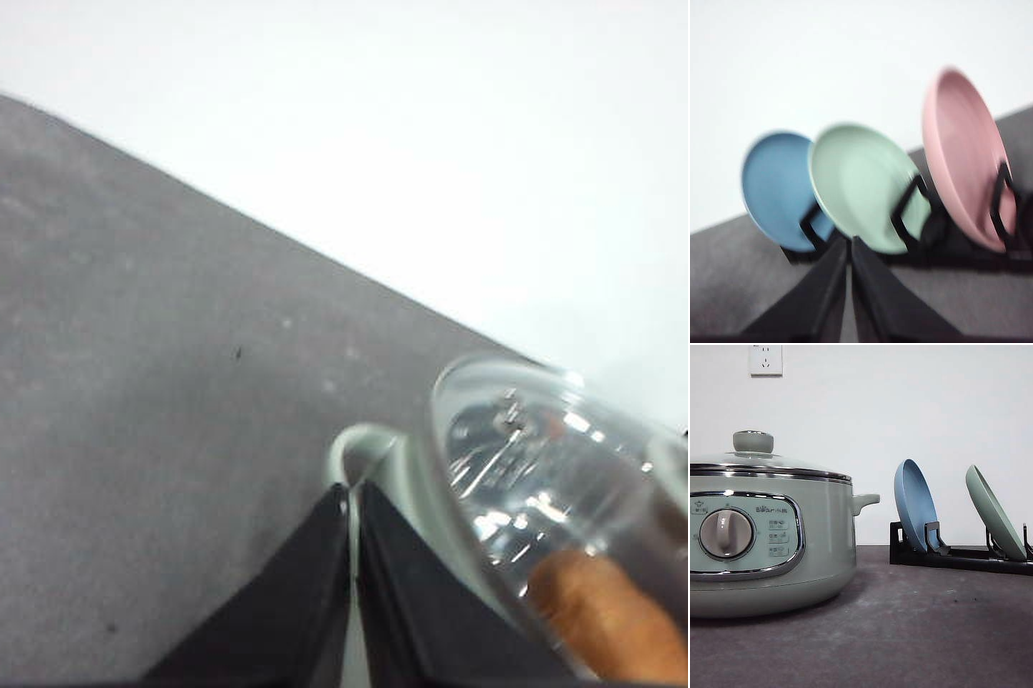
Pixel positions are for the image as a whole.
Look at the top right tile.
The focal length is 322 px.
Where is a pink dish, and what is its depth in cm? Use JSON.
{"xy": [963, 158], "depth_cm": 39.1}
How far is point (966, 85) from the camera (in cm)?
40.3
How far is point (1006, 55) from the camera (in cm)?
65.4
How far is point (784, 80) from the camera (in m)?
0.723
